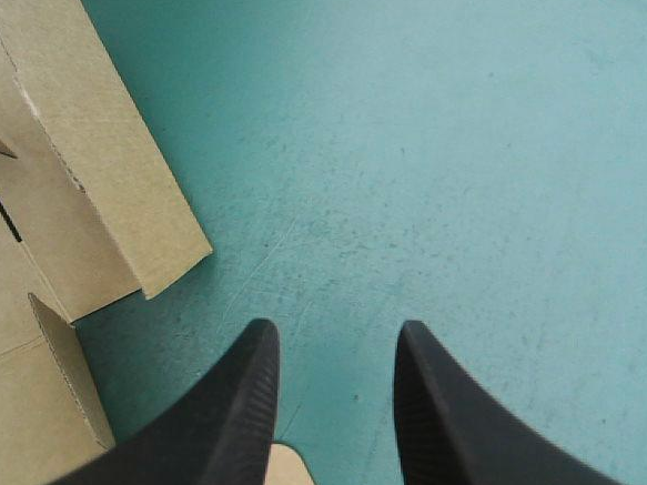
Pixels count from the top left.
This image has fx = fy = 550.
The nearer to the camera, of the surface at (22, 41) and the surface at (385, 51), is the surface at (22, 41).
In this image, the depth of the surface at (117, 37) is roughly 402mm.
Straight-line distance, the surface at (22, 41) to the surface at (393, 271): 254mm.
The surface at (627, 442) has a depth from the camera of 356mm.
